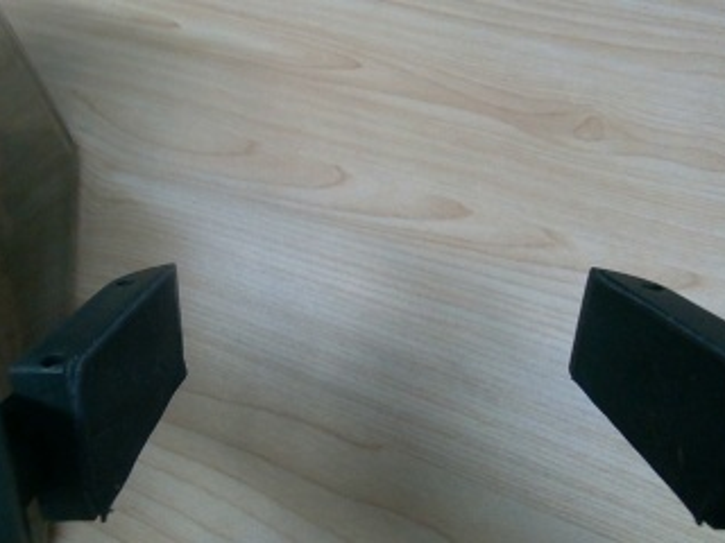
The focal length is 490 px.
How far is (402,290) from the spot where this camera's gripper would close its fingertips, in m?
0.068

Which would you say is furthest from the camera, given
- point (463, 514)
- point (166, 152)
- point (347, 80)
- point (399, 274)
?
point (347, 80)

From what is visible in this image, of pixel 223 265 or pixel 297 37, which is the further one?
pixel 297 37

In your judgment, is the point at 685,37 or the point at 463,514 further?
the point at 685,37

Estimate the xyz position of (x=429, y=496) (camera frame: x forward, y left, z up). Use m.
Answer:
(0.149, -0.020, -0.067)

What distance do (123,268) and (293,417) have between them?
8.7 centimetres

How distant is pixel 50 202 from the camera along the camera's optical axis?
194 millimetres

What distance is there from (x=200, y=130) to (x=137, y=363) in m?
0.159

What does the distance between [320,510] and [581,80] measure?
20.9cm

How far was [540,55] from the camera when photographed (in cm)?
23.6

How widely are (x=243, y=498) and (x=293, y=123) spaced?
0.151m

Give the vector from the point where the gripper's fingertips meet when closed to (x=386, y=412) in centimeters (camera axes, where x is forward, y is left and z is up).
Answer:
(4.7, -0.7, -3.9)

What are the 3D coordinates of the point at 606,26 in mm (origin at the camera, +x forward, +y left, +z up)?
(245, -117, 119)

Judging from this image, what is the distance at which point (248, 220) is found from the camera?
192mm

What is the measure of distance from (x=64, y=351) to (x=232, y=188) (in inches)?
5.58

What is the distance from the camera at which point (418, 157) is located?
8.18 inches

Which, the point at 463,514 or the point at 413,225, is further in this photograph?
the point at 413,225

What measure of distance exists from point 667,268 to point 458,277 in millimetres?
75

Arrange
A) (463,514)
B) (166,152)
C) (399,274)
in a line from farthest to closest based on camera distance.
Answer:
1. (166,152)
2. (399,274)
3. (463,514)

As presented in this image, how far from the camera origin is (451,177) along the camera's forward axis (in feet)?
0.666

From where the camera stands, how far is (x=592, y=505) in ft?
0.489

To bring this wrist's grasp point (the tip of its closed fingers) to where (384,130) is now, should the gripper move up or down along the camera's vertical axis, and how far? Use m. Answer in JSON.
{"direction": "up", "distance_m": 0.068}

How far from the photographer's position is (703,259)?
187 mm

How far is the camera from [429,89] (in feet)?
0.739

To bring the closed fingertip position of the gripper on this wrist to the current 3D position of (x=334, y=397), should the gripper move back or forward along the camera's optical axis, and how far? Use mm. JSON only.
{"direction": "forward", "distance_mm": 49}

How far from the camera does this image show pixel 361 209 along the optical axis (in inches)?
7.69

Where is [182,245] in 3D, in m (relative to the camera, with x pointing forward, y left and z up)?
(0.187, 0.070, 0.010)
